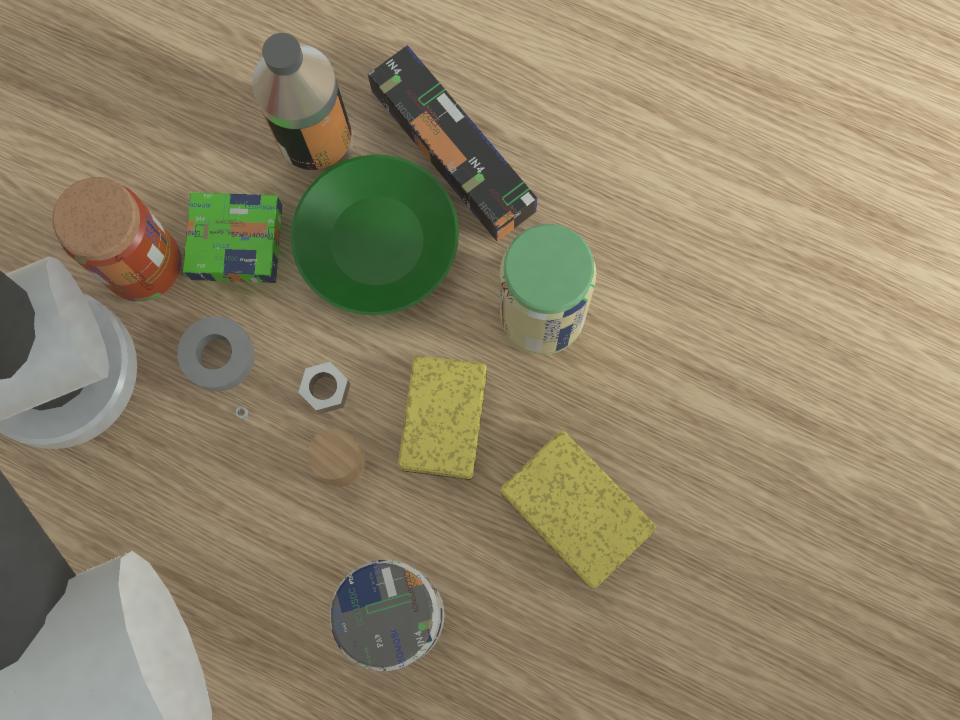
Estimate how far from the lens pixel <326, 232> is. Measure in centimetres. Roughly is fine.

about 106 centimeters

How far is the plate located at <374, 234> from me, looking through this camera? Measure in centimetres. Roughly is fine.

about 107 centimeters

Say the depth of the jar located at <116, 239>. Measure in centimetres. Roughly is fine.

about 93 centimeters

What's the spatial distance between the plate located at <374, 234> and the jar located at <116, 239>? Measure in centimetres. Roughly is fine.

about 24 centimeters

